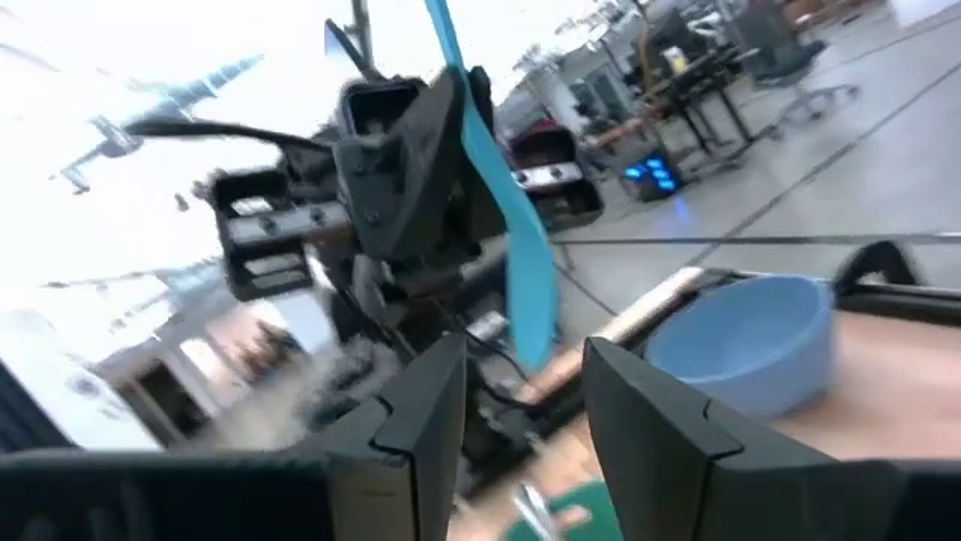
[request] Forward gap along the approach axis between gripper tips and the blue utensil at pixel (532,295), in inches? Leave out the unit.
[reply] 2.1
[request] By how much, and which way, is the blue utensil at pixel (532,295) off to the side of the gripper, in inches?
[reply] 0.3 to the right
